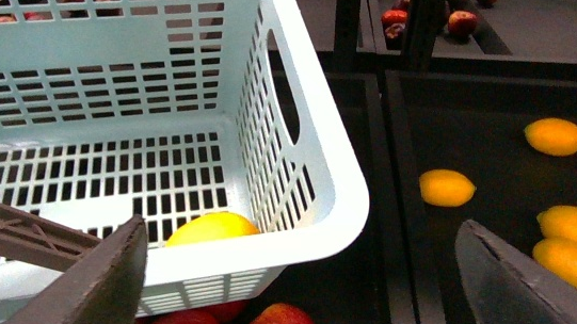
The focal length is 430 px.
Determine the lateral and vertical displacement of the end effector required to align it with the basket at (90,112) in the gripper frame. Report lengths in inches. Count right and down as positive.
[-7.7, 5.1]
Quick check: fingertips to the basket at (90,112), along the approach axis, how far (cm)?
32.2
